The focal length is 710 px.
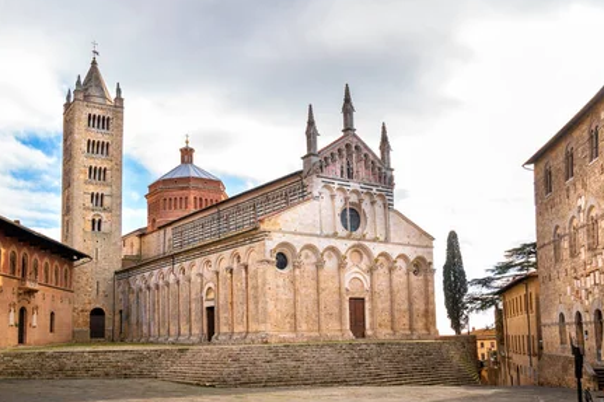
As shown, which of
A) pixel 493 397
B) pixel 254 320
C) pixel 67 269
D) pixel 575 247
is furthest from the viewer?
pixel 67 269

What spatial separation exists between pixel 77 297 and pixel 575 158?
4221cm

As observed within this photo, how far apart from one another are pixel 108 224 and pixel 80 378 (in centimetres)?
2971

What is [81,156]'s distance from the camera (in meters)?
57.7

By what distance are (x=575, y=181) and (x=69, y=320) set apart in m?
36.8

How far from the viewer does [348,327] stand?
40454mm

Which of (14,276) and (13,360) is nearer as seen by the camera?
(13,360)

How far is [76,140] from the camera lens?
57562 millimetres

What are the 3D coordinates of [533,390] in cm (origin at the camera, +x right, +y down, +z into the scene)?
(810, 663, 2487)

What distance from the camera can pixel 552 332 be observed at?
29057mm

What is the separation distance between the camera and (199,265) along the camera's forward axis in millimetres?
45624

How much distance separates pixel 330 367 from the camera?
28.7m

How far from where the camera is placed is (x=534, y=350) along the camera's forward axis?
3576cm

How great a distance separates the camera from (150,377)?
2934 centimetres

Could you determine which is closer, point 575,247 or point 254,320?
point 575,247

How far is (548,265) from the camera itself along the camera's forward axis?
29.7 m

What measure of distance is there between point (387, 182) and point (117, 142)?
25.9m

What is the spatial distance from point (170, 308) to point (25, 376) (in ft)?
63.3

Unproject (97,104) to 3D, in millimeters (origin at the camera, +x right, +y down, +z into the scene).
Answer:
(-17228, -8137, 59306)

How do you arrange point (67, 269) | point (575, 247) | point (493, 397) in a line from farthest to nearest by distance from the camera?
point (67, 269)
point (575, 247)
point (493, 397)

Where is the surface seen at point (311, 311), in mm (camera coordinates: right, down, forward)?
(546, 6208, 39617)

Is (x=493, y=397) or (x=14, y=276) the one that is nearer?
(x=493, y=397)

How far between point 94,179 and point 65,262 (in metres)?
10.3
